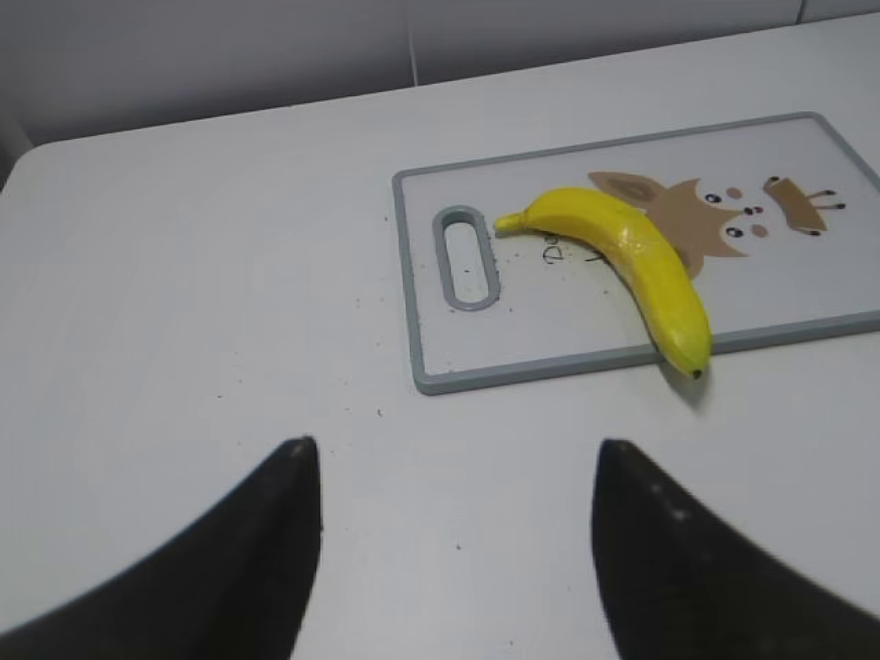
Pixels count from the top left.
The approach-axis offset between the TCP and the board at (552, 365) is 28.3 centimetres.
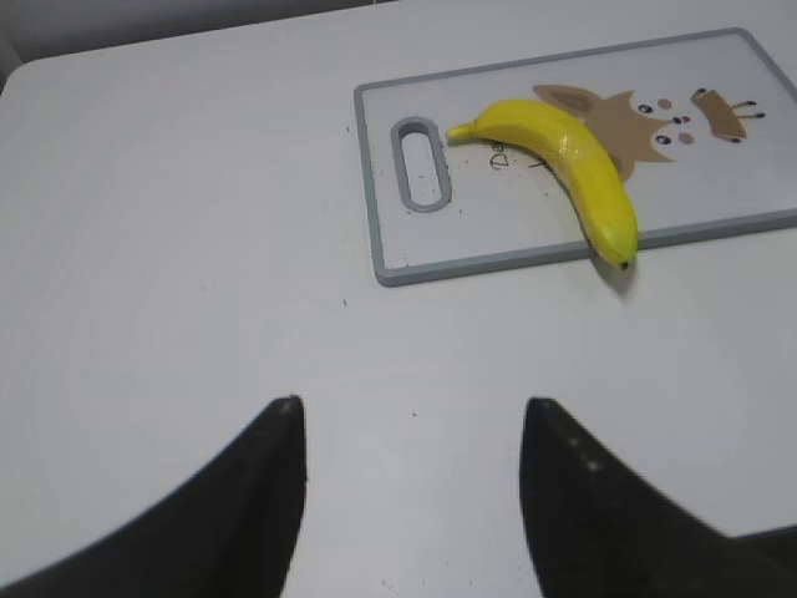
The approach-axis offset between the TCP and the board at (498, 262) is 31.1 centimetres.
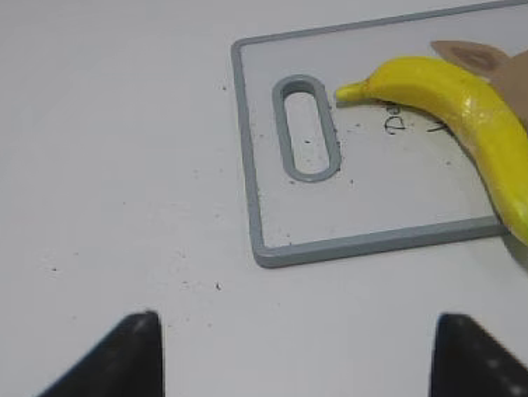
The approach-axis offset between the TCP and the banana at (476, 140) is 32.2 centimetres.
